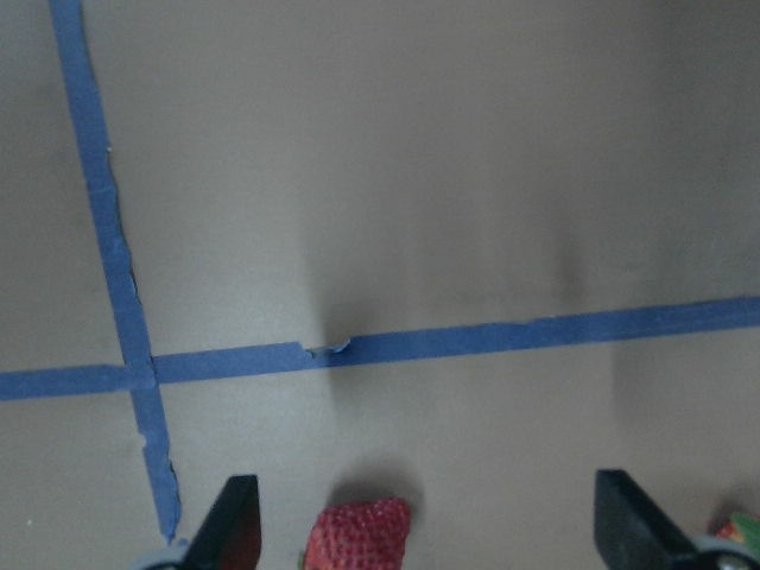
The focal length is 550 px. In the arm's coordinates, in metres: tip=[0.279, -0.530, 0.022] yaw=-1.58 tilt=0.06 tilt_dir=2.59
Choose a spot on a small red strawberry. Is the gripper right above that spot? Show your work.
Small red strawberry: pixel (354, 534)
Spot straight below the gripper: (420, 447)
Error right in the image ≈ -0.022 m
Error up in the image ≈ -0.019 m
Image right, in the arm's axes = (cos(yaw), sin(yaw)) = (cos(-1.58), sin(-1.58)) = (-0.009, -1.000)
Image up, in the arm's axes = (-sin(yaw), cos(yaw)) = (1.000, -0.009)
Move = error right × image right + error up × image up = -0.022 × (-0.009, -1.000) + (-0.019) × (1.000, -0.009) = (-0.019, 0.022) m
Goal = tip + move = (0.279, -0.530) + (-0.019, 0.022) = (0.260, -0.508) m
Length of the move = √((-0.019)² + 0.022²) = 0.029 m
Lined up (within 0.02 m)? 0.029 ≥ 0.02, so no
